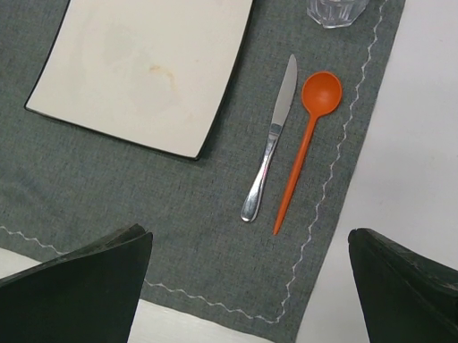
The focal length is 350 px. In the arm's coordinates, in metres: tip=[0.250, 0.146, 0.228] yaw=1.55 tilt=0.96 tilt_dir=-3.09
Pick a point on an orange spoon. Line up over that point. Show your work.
Orange spoon: pixel (323, 87)
Where the gripper would land: (275, 224)
Gap right in the picture: about 0.051 m
Gap up in the picture: about 0.142 m
Picture right, in the arm's axes = (cos(yaw), sin(yaw)) = (cos(1.55), sin(1.55)) = (0.021, 1.000)
Picture up, in the arm's axes = (-sin(yaw), cos(yaw)) = (-1.000, 0.021)
Move = gap right * picture right + gap up * picture up = 0.051 * (0.021, 1.000) + 0.142 * (-1.000, 0.021) = (-0.141, 0.054) m
Target = tip + move = (0.250, 0.146) + (-0.141, 0.054) = (0.109, 0.200) m
Distance to move = sqrt((-0.141)^2 + 0.054^2) = 0.151 m
Lined up to begin with (within 0.02 m)? 0.151 >= 0.02, so no
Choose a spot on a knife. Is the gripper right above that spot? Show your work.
Knife: pixel (285, 96)
Where the gripper would land: (275, 224)
Gap right in the picture: about 0.011 m
Gap up in the picture: about 0.137 m
Picture right, in the arm's axes = (cos(yaw), sin(yaw)) = (cos(1.55), sin(1.55)) = (0.021, 1.000)
Picture up, in the arm's axes = (-sin(yaw), cos(yaw)) = (-1.000, 0.021)
Move = gap right * picture right + gap up * picture up = 0.011 * (0.021, 1.000) + 0.137 * (-1.000, 0.021) = (-0.137, 0.014) m
Target = tip + move = (0.250, 0.146) + (-0.137, 0.014) = (0.113, 0.160) m
Distance to move = sqrt((-0.137)^2 + 0.014^2) = 0.138 m
Lined up (within 0.02 m)? 0.138 >= 0.02, so no
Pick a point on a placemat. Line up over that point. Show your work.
Placemat: pixel (56, 184)
Where the gripper would land: (275, 224)
Gap right in the picture: about -0.250 m
Gap up in the picture: about 0.045 m
Picture right, in the arm's axes = (cos(yaw), sin(yaw)) = (cos(1.55), sin(1.55)) = (0.021, 1.000)
Picture up, in the arm's axes = (-sin(yaw), cos(yaw)) = (-1.000, 0.021)
Move = gap right * picture right + gap up * picture up = -0.250 * (0.021, 1.000) + 0.045 * (-1.000, 0.021) = (-0.050, -0.249) m
Target = tip + move = (0.250, 0.146) + (-0.050, -0.249) = (0.200, -0.103) m
Distance to move = sqrt((-0.050)^2 + (-0.249)^2) = 0.254 m
Lined up to begin with (within 0.02 m)? 0.254 >= 0.02, so no
